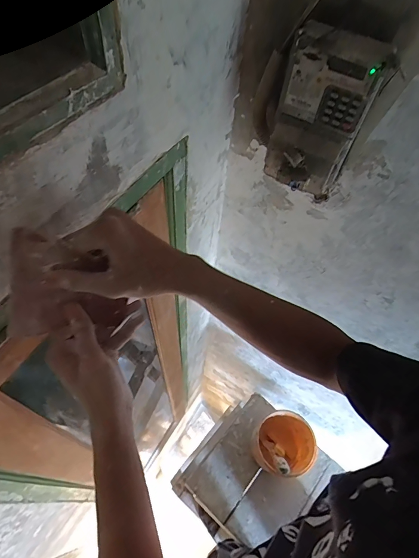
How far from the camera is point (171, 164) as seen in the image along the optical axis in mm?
466

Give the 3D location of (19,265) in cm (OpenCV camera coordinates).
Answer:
(-16.0, -1.1, 28.7)

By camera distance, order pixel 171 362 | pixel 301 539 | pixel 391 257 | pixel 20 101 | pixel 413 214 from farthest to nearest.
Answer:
pixel 171 362 > pixel 391 257 > pixel 413 214 > pixel 301 539 > pixel 20 101

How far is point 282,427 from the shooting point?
109.0 centimetres

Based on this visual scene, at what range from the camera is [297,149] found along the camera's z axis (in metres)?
0.47

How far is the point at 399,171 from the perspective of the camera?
1.604 ft

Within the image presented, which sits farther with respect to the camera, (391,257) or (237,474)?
(237,474)

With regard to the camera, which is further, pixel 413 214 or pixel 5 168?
pixel 413 214

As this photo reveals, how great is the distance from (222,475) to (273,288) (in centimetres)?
59.8

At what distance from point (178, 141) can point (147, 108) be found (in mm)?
92

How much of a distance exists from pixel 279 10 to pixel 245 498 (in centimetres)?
113.1

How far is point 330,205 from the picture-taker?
1.921 feet

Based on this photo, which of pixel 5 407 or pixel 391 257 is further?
pixel 391 257

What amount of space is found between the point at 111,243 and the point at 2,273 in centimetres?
10.0

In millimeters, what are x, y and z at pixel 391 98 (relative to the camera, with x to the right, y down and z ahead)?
(223, -222, 419)

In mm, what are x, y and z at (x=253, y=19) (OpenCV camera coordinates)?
(57, -333, 439)

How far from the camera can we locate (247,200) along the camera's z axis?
0.68 meters

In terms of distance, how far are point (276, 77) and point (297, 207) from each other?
0.24 meters

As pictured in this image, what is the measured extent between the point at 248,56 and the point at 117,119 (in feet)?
0.84

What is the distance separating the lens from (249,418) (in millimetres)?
1085

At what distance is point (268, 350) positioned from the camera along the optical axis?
39.3 cm

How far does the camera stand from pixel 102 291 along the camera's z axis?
0.992ft

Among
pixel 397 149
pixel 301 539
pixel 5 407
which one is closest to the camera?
pixel 301 539
